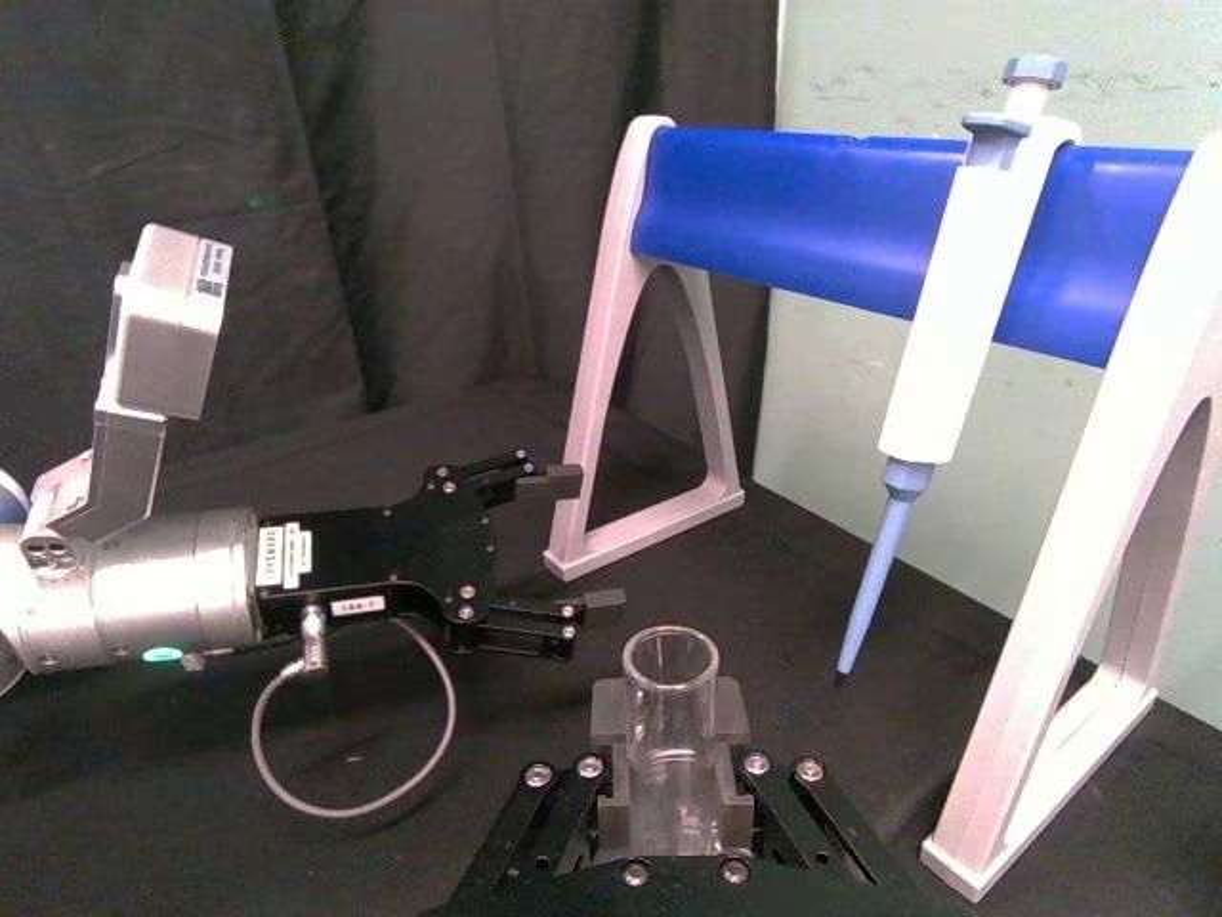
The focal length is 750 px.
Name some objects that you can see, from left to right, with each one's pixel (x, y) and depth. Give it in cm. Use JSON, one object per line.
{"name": "white and blue pipette", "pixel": [993, 195], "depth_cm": 24.5}
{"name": "blue and white rack", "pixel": [1106, 258], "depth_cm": 24.6}

